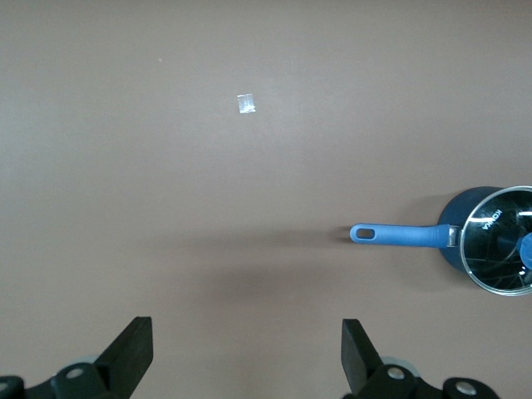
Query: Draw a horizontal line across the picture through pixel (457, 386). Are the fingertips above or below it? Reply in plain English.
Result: In the picture, the fingertips are above pixel (457, 386).
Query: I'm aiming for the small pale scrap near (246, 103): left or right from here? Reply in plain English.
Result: Left, judging by the image.
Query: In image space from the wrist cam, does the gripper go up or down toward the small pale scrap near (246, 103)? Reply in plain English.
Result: Camera frame says up.
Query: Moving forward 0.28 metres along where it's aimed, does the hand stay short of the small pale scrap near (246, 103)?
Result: Yes.
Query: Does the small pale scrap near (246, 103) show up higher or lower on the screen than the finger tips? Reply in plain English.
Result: In the picture, the small pale scrap near (246, 103) appears higher than the finger tips.
